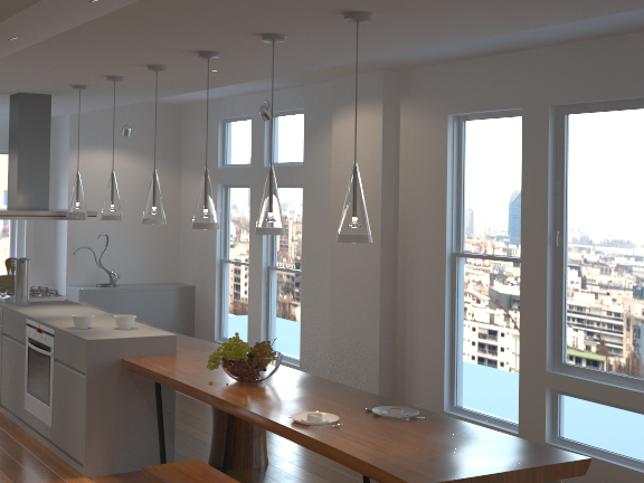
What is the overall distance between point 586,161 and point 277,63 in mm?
2001

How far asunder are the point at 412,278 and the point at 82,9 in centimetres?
445

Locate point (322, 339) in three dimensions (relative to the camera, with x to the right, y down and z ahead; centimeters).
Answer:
(0, 83, 860)

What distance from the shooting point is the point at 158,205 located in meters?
6.07

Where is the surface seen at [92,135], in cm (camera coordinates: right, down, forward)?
(-245, -112, 1039)

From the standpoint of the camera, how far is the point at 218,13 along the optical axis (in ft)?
14.1

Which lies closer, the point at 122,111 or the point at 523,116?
the point at 523,116

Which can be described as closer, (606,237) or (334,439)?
(334,439)

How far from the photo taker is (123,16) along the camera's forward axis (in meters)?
4.35

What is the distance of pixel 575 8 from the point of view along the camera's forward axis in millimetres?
4110

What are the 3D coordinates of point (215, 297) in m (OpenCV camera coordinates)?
(-1.11, 0.58, 10.30)

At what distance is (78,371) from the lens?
6.16 meters

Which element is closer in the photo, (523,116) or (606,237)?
(606,237)

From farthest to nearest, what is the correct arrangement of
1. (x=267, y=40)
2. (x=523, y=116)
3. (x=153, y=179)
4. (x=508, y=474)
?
(x=523, y=116) > (x=153, y=179) > (x=267, y=40) > (x=508, y=474)

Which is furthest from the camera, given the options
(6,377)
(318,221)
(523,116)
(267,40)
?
(318,221)

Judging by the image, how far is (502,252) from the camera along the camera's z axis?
691 cm

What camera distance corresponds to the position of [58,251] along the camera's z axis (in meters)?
10.5

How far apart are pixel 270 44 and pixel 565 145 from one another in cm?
220

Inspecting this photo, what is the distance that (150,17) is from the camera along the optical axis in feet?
14.4

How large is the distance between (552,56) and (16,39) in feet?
11.5

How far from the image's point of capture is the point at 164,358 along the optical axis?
6.17 metres

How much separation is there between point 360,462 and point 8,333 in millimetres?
4315

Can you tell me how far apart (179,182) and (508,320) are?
516cm
